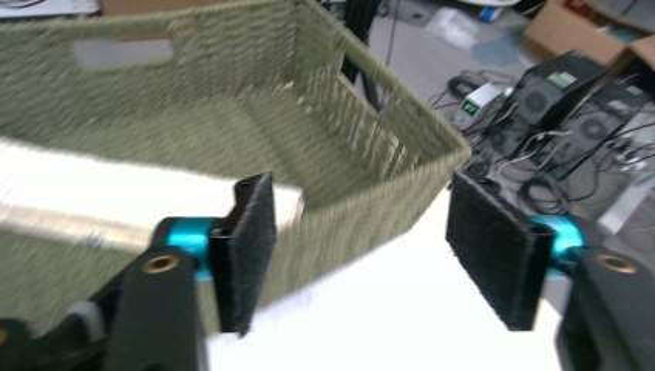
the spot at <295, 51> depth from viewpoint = 16.1 inches
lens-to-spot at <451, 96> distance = 67.4 inches
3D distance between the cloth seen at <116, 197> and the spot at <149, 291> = 10.5 inches
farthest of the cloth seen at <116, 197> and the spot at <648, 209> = the spot at <648, 209>
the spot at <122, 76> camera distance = 12.8 inches
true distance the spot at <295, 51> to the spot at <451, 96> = 58.9 inches
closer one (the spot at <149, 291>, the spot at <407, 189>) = the spot at <149, 291>
